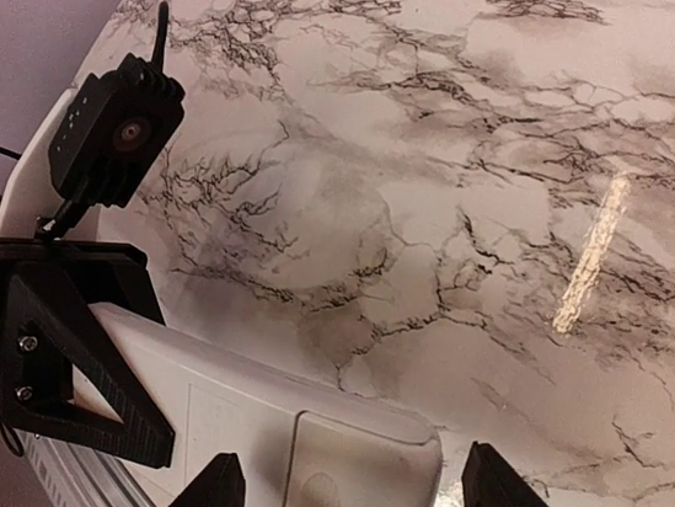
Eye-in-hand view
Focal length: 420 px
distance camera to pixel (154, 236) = 28.2 cm
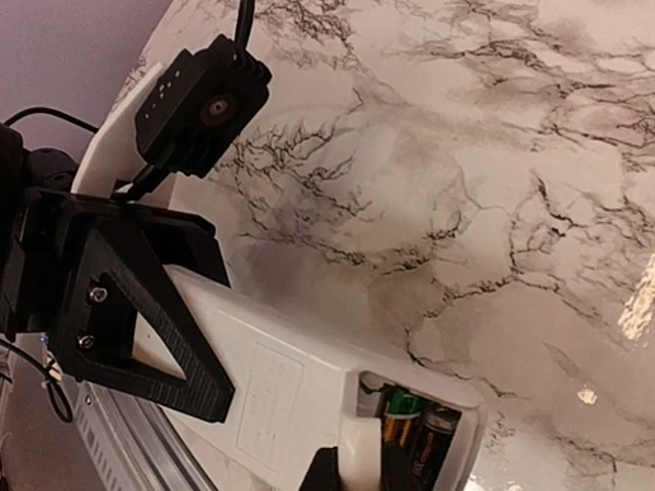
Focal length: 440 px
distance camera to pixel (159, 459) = 28.8 cm
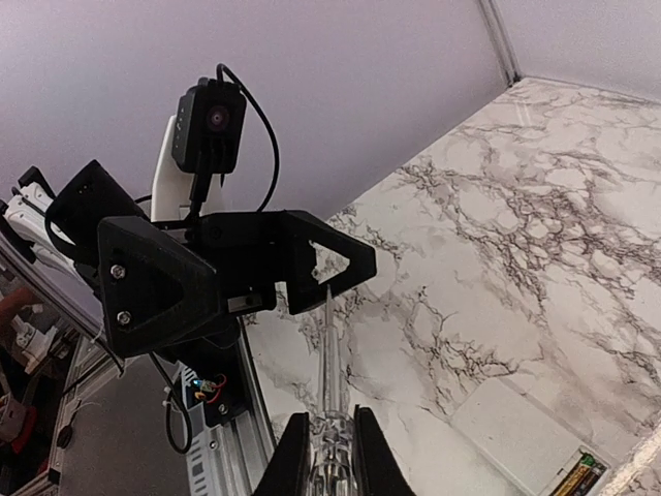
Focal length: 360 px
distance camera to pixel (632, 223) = 27.5 cm
